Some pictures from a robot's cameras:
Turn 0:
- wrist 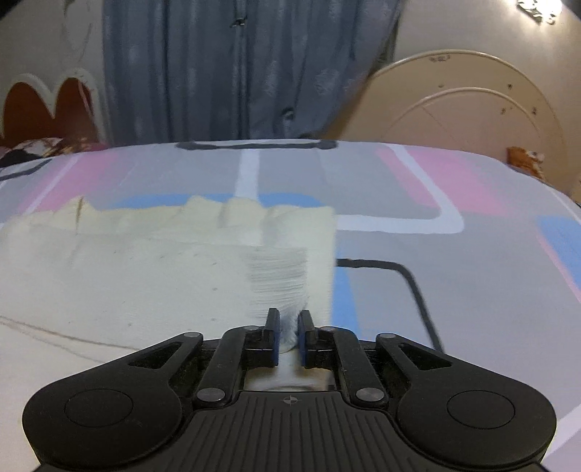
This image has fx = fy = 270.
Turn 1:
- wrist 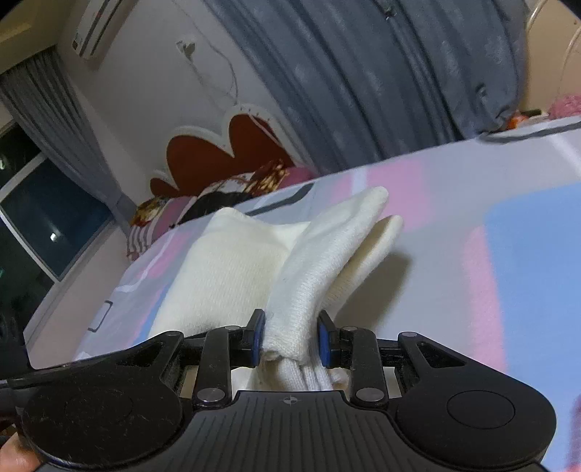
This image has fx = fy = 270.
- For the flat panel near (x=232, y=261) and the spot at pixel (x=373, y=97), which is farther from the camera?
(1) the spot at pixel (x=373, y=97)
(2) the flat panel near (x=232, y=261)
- 1
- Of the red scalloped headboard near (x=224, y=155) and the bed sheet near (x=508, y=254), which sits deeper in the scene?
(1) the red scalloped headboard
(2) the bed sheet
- 1
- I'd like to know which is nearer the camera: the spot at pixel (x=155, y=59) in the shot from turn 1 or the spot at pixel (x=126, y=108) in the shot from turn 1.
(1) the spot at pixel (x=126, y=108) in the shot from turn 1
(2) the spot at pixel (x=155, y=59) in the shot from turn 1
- 2
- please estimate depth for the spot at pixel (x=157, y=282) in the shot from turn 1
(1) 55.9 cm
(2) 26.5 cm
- 1
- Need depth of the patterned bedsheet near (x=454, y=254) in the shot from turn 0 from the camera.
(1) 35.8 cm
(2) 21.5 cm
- 2
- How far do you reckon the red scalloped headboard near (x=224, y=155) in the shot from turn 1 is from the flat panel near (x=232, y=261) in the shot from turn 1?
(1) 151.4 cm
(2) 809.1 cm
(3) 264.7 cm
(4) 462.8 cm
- 1
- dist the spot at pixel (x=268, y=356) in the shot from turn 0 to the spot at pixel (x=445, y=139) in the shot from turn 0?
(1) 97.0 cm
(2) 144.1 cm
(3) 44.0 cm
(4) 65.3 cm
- 2
